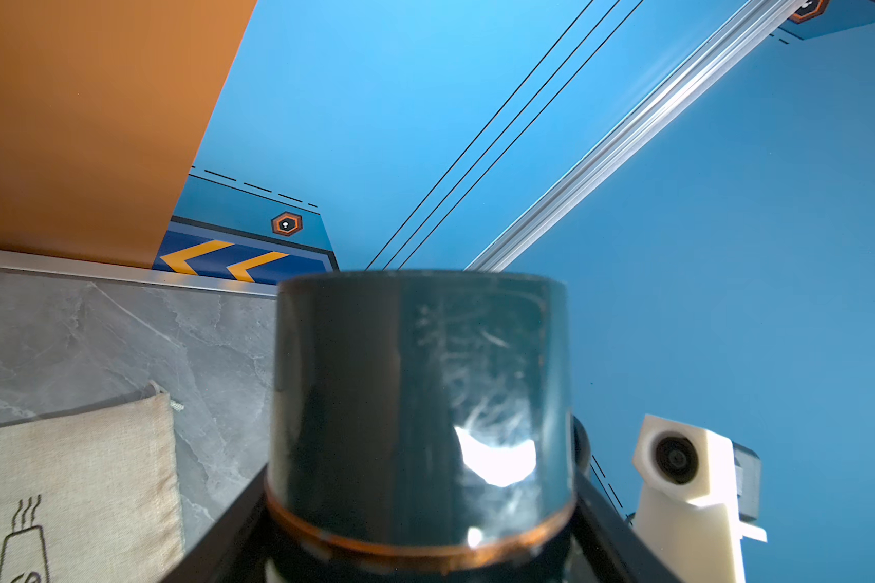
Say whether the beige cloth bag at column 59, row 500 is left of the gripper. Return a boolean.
true

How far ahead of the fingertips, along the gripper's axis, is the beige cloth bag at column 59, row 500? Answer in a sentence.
Counting only the direction the gripper points, the beige cloth bag at column 59, row 500 is ahead of the jaw tips by 4.3in.

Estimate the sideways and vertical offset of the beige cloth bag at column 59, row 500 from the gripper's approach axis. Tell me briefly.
You'd move 11.6in to the left and 7.8in down.

